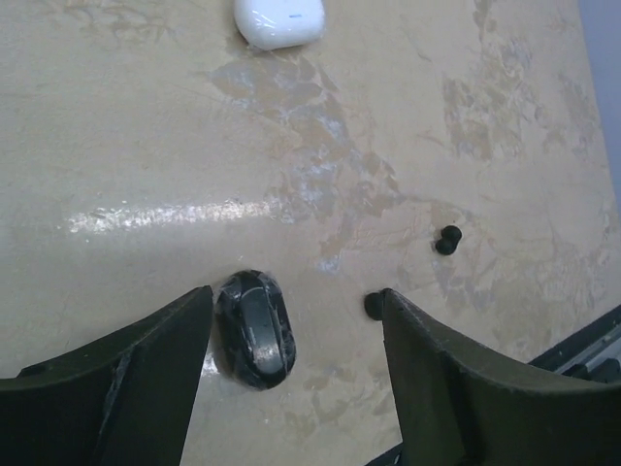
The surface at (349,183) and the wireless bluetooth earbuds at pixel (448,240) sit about eleven centimetres from each other.
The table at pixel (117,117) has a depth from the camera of twenty centimetres.
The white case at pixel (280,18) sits twenty-four centimetres from the camera.
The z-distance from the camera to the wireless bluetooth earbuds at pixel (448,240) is thirty-three centimetres.
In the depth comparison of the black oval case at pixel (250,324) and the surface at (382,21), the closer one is the black oval case at pixel (250,324).
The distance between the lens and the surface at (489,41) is forty-two centimetres.
